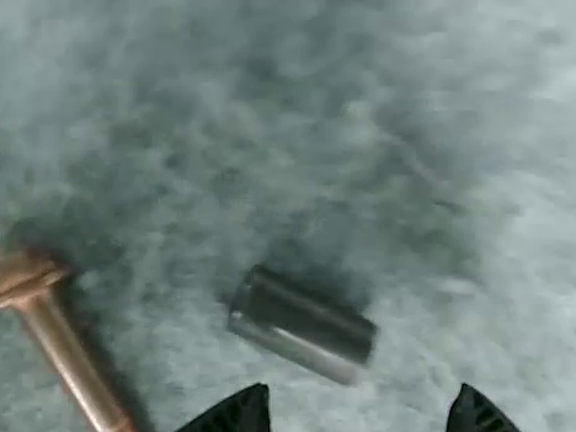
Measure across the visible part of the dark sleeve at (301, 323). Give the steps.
Actual size ≈ 3.7 cm
Endpoints: (235, 293), (371, 356)
Apparent size = √((371 - 235)² + (356 - 293)²) = 150 px
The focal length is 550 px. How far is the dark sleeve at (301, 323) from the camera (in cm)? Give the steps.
Distance from the camera = focal length × actual size / apparent size = 550 × 3.7 / 150 = 13.6 cm
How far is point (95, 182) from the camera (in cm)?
13.2
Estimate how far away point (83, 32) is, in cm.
12.9
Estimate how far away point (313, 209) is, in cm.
14.3
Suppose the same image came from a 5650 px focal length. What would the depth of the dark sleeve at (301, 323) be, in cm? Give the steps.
Distance from the camera = focal length × actual size / apparent size = 5650 × 3.7 / 150 = 139.4 cm
